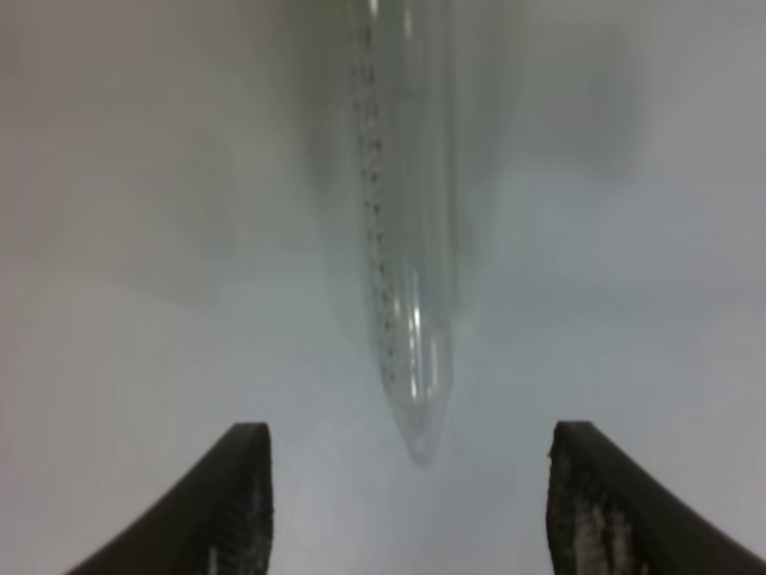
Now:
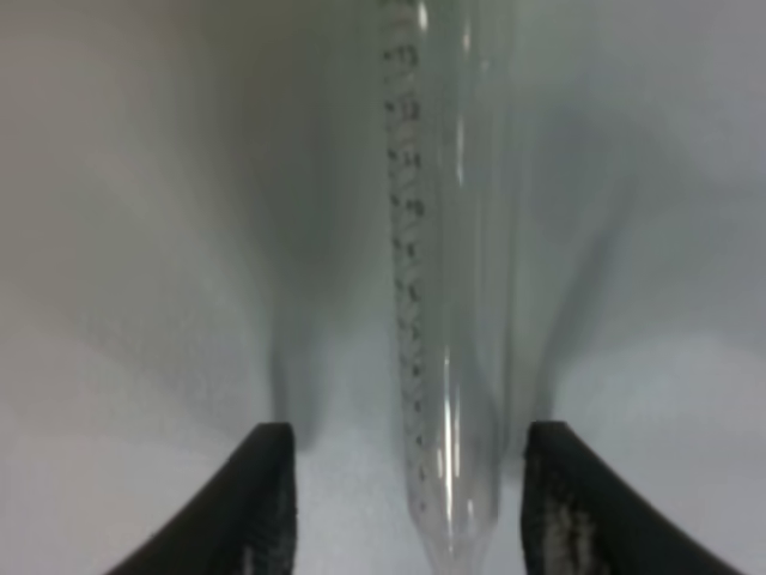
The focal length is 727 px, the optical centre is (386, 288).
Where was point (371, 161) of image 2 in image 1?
[345, 113]
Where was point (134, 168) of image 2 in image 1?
[164, 123]
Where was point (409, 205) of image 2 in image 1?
[375, 147]
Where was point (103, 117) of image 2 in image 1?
[140, 85]
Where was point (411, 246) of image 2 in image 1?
[377, 179]
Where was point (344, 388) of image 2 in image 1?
[330, 295]
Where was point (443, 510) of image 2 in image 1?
[410, 391]
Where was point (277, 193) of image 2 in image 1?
[273, 140]
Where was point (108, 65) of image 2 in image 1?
[144, 44]
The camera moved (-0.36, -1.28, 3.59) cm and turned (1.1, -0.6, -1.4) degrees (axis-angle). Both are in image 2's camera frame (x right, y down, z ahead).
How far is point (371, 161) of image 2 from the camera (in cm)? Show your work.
Match in image 1: (345, 113)
Lens distortion: small
Without the rotation = (345, 113) rotated by (-1.1, 0.6, 1.4) degrees = (357, 127)
Parallax in y = 127 - 161 = -34 px
Pixels from centre = 127 - 288 = -161 px
Depth = (focal length * move down - pixels from centre * move ahead) / parallax = (727 * (-1.28) - (-161) * 3.59) / (-34) = (-930.56 - (-577.99)) / (-34) = -352.57 / (-34) = 10.4 cm
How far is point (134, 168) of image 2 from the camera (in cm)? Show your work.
Match in image 1: (164, 123)
Lens distortion: small
Without the rotation = (164, 123) rotated by (-1.1, 0.6, 1.4) degrees = (177, 133)
Parallax in x = 177 - 134 = 43 px
Pixels from centre = 177 - 386 = -209 px
Depth = (focal length * move right - pixels from centre * move ahead) / parallax = (727 * (-0.36) - (-209) * 3.59) / 43 = (-261.72 - (-750.31)) / 43 = 488.59 / 43 = 11.4 cm
